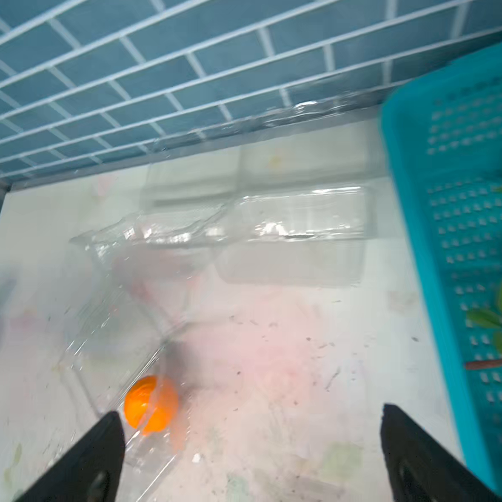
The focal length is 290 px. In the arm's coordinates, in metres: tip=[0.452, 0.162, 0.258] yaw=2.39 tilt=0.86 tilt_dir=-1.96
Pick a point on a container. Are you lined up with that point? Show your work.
Container: at (489, 116)
Spot straight below the gripper: (331, 378)
Offset right in the picture ≈ 0.169 m
Offset up in the picture ≈ 0.221 m
Picture right, in the arm's axes = (cos(yaw), sin(yaw)) = (cos(2.39), sin(2.39)) = (-0.731, 0.683)
Picture up, in the arm's axes = (-sin(yaw), cos(yaw)) = (-0.683, -0.731)
Move = offset right × picture right + offset up × picture up = 0.169 × (-0.731, 0.683) + 0.221 × (-0.683, -0.731) = (-0.274, -0.046) m
Goal = tip + move = (0.452, 0.162) + (-0.274, -0.046) = (0.178, 0.116) m
Distance to move = √((-0.274)² + (-0.046)²) = 0.278 m
Lined up (within 0.02 m)? 0.278 ≥ 0.02, so no
